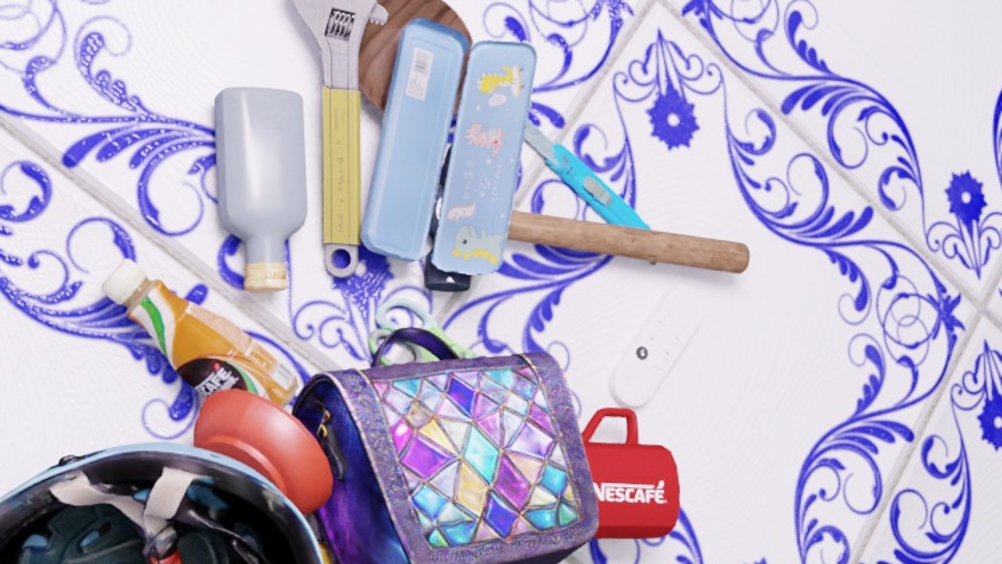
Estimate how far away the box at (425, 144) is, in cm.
108.0
